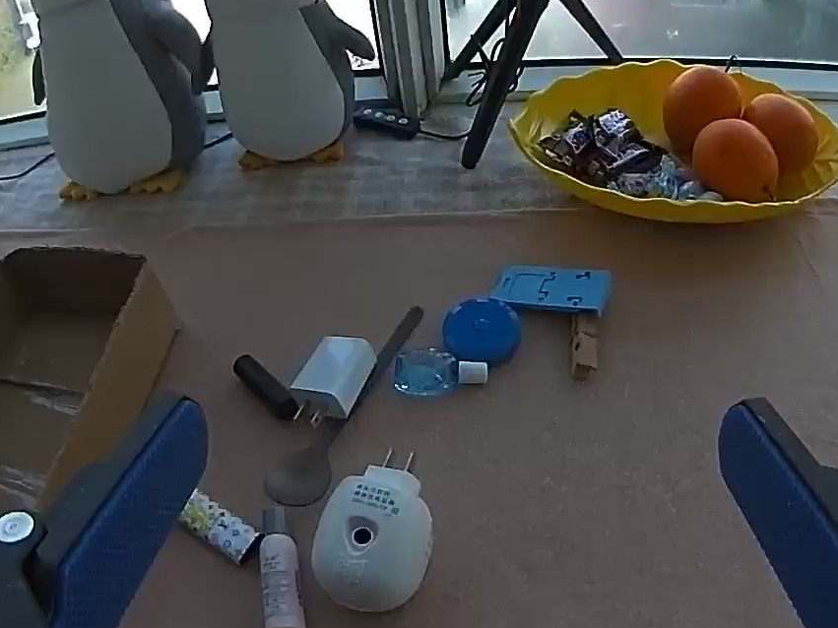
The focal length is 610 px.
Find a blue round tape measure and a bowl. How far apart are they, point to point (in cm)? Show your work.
Blue round tape measure: pixel (483, 328), depth ≈ 38.2 cm
Bowl: pixel (635, 88), depth ≈ 55.2 cm
Offset in the image plane ≈ 24.7 cm
Depth offset = 55.2 - 38.2 = 17.0 cm
Distance = √(offset in the image plane² + depth offset²) = √(24.7² + 17.0²) = 30.0 cm
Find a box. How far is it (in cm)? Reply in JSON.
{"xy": [33, 381], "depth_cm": 36.7}
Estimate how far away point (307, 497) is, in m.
0.310
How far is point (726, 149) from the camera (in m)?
0.438
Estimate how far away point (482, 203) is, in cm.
50.0
